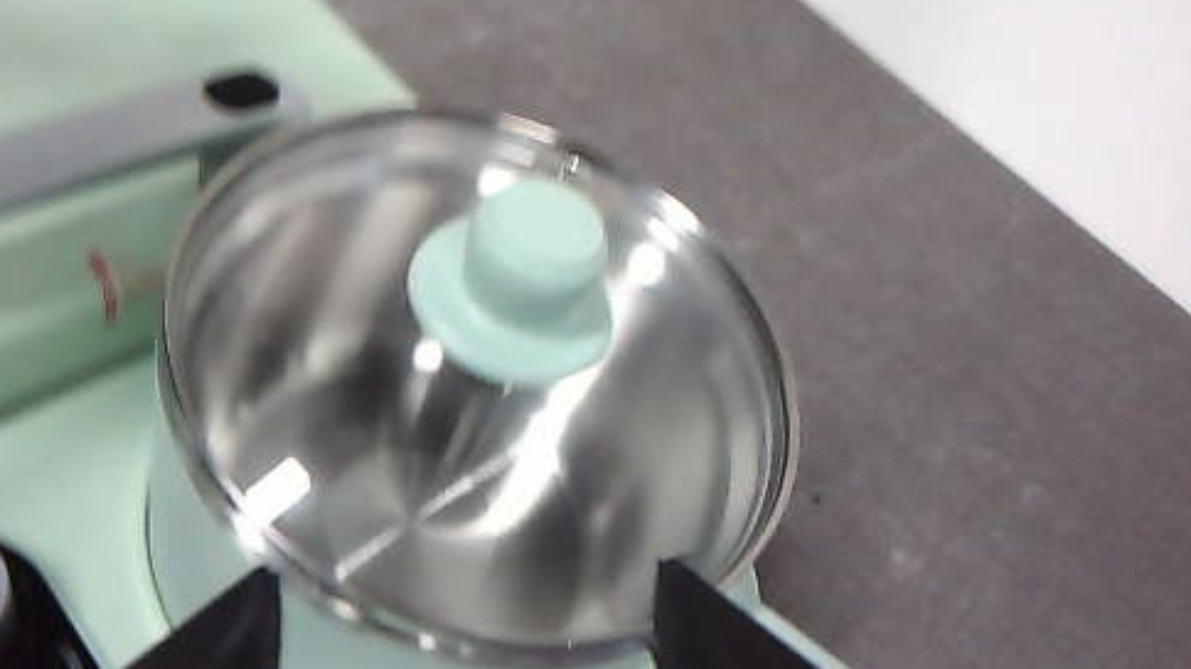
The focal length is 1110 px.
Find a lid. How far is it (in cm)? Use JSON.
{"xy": [454, 419], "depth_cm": 34.8}
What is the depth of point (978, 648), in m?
0.43
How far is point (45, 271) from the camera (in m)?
0.31
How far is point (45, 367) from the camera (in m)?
0.32
